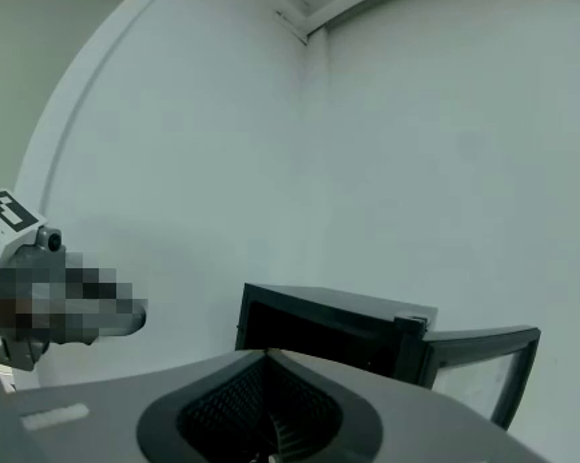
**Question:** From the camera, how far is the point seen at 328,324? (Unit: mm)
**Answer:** Depth: 304 millimeters.

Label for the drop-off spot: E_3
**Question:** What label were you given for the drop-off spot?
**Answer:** The drop-off spot is labelled E_3.

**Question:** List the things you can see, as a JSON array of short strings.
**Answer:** ["dark box-shaped appliance with an open door", "pale walls", "grey mechanical part", "black-and-white marker", "dark textured V-shaped piece", "pale foreground surface"]

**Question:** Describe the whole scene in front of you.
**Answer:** A dark, box-shaped appliance that looks like a microwave stands with its door swung open to the right, against pale, plain walls. In the foreground is a pale surface with a dark, textured, V-shaped piece in the middle. At the left edge there is a grey mechanical part with a black-and-white marker above it, and part of that area is pixelated.

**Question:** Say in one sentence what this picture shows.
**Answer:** It shows a dark, microwave-like box with its door open near plain pale walls, seen past a pale surface with a dark textured piece in the foreground.

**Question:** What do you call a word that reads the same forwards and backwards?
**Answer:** A palindrome

